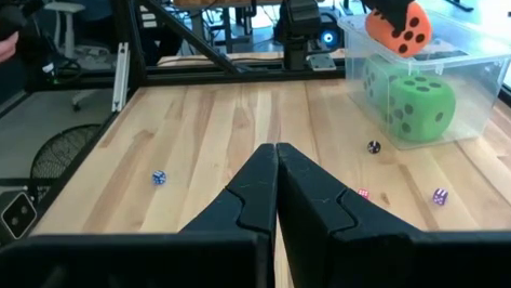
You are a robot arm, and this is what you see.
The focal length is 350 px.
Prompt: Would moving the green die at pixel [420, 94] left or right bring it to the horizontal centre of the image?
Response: left

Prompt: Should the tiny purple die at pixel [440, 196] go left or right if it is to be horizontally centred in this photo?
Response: left

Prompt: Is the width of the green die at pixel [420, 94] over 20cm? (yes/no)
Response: No.

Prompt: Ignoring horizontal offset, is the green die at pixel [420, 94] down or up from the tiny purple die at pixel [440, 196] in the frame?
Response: up

